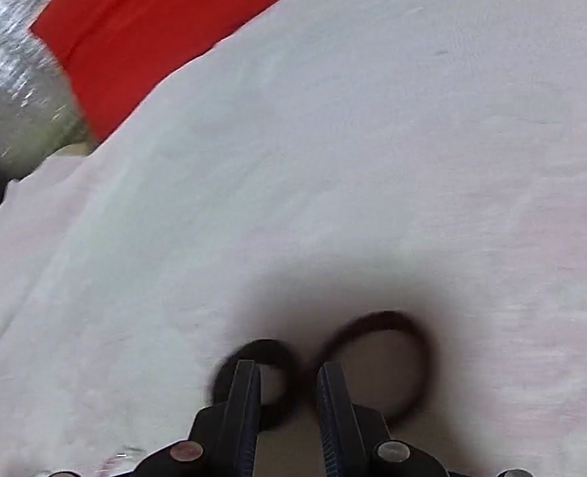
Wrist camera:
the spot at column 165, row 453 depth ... 7.5 centimeters.
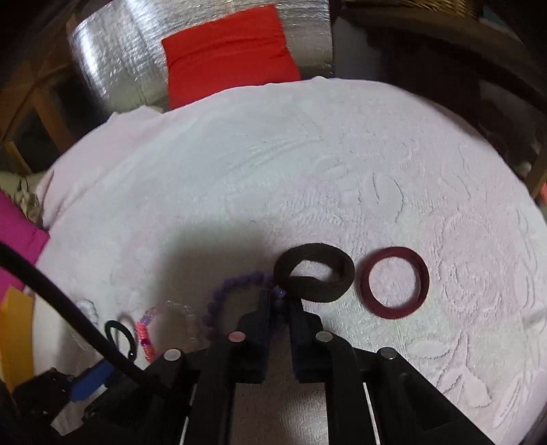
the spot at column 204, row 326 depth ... 12.7 centimeters.
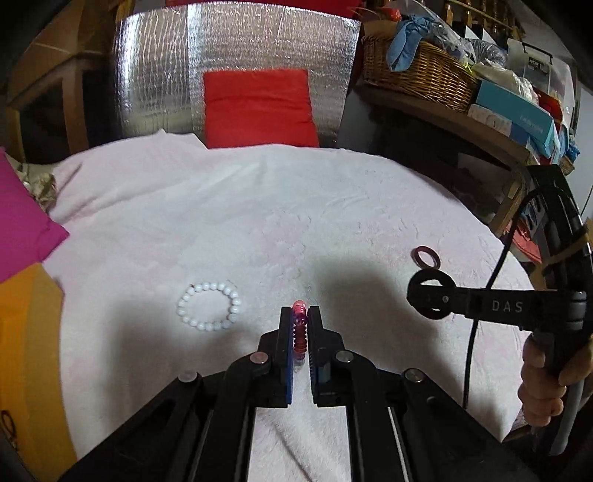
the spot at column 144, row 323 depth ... 19.0 centimeters.
